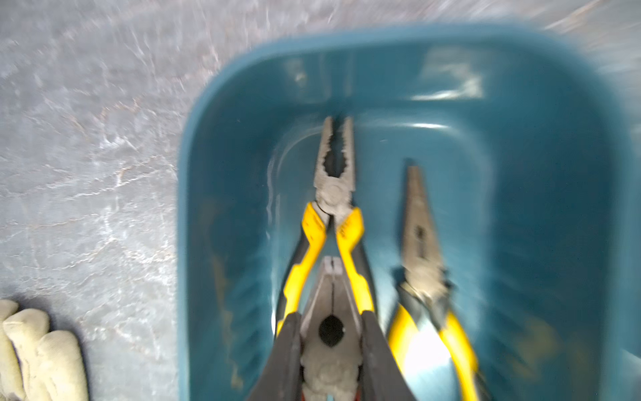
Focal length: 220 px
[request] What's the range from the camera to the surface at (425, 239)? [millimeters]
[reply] About 129 millimeters from the camera.
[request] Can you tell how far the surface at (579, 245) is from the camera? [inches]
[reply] Roughly 3.4 inches from the viewpoint.
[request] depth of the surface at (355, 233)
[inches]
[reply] About 5.2 inches.
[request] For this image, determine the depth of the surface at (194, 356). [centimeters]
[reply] The depth is 9.9 centimeters.
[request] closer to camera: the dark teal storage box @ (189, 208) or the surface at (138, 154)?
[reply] Closer: the dark teal storage box @ (189, 208)
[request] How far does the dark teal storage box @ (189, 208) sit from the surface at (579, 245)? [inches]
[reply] Estimated: 6.1 inches.
